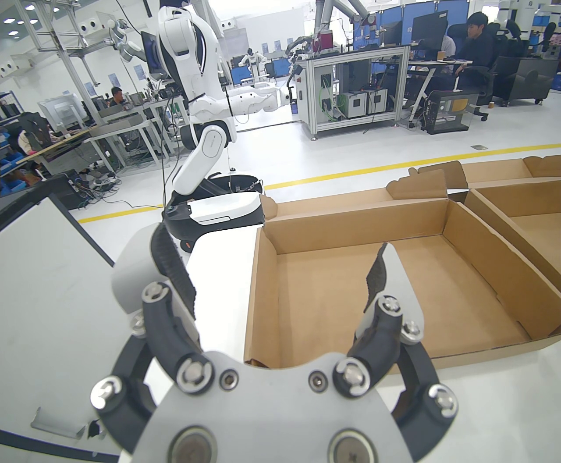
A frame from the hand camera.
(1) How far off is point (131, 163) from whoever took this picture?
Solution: Around 362.3 cm
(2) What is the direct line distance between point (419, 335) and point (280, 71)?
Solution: Around 576.7 cm
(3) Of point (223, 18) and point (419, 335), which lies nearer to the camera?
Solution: Point (419, 335)
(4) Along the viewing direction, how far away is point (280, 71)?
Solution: Around 453.0 cm
